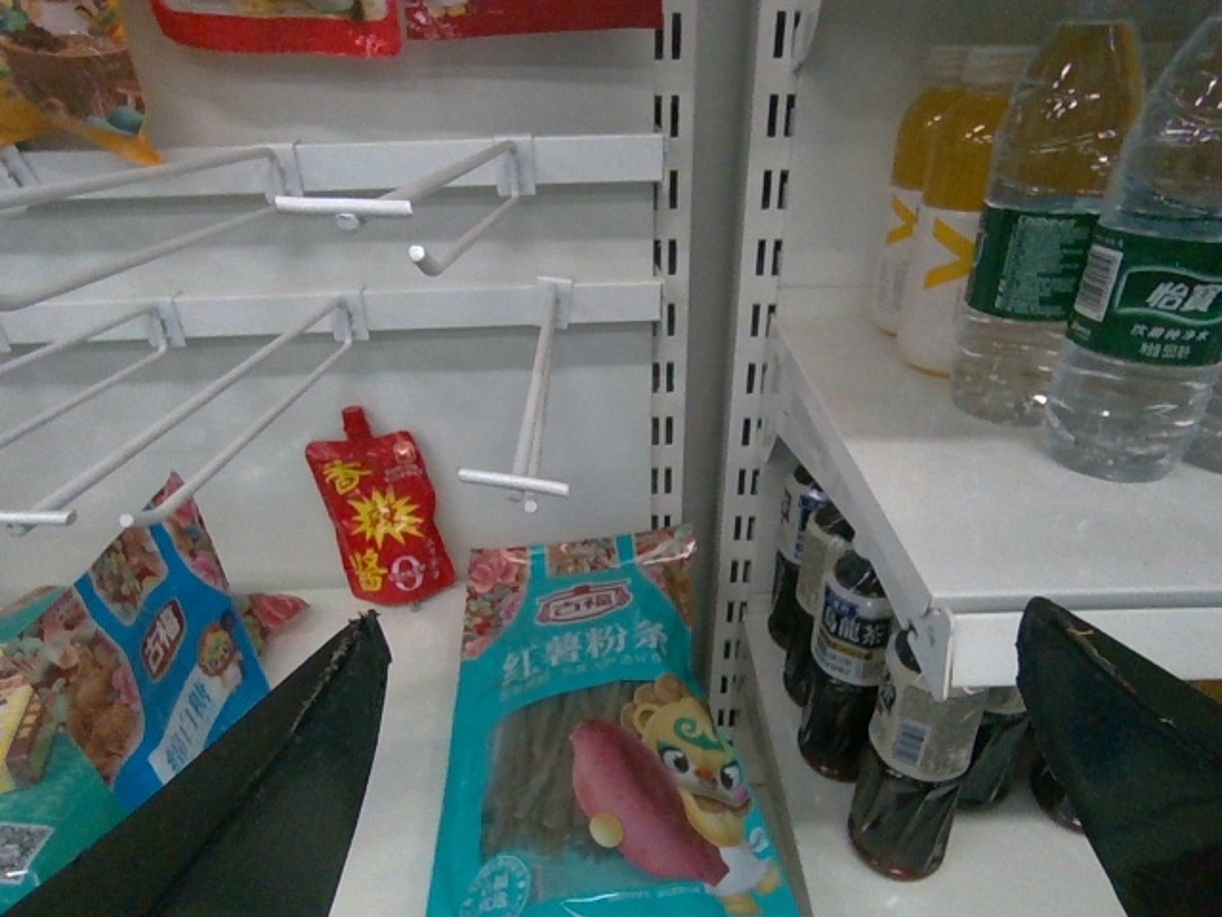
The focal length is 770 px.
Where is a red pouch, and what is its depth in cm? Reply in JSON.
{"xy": [371, 478], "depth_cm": 62.4}
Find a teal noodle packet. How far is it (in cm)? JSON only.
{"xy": [600, 801], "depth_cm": 44.3}
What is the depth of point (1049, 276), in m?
0.382
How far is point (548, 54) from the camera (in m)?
0.490
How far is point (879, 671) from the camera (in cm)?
51.0
